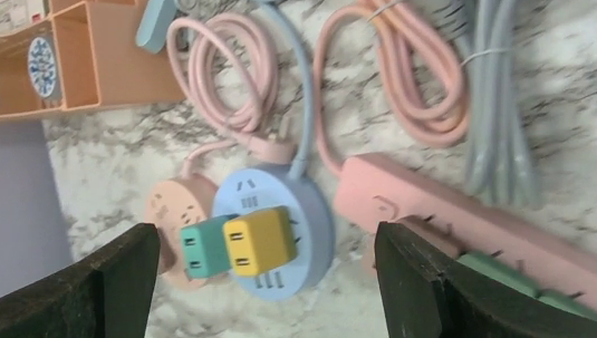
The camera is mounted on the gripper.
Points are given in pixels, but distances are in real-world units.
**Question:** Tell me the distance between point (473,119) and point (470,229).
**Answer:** 6.3 centimetres

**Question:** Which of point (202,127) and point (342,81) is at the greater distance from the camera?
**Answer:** Point (202,127)

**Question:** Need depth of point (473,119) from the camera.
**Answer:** 25.3 centimetres

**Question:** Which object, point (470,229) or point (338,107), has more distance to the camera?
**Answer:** Point (338,107)

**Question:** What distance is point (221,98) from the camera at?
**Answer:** 42.6 centimetres

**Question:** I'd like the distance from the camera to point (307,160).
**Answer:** 35.5 centimetres

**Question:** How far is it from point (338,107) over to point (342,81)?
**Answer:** 1.8 centimetres

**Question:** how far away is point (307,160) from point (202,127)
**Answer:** 13.9 centimetres

